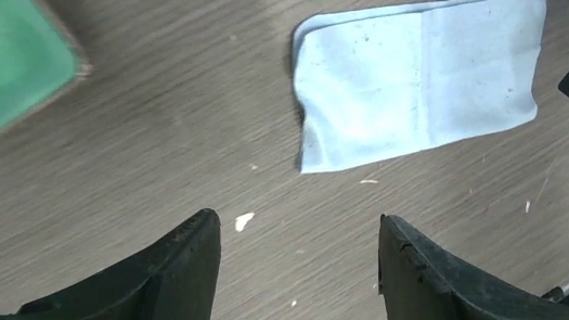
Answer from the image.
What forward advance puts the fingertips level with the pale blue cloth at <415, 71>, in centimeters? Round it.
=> around 9 centimeters
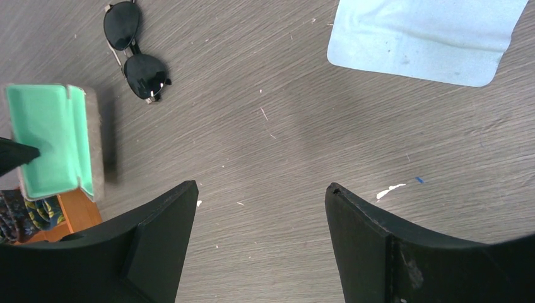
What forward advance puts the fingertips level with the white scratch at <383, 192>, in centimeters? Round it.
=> around 6 centimeters
